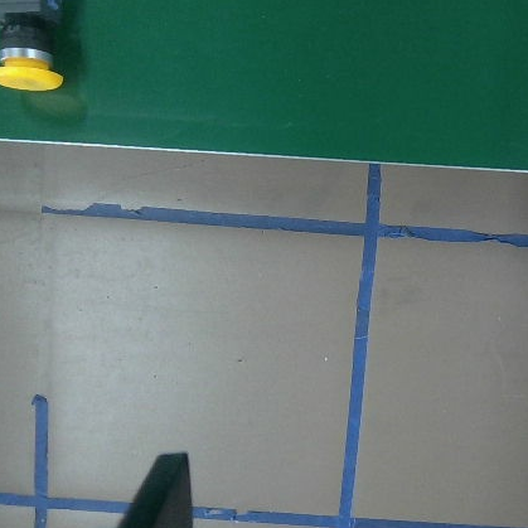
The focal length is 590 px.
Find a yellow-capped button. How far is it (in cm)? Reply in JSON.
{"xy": [20, 73], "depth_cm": 34.0}
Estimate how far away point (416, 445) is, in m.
0.468
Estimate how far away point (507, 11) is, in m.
0.359
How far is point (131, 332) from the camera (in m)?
0.454
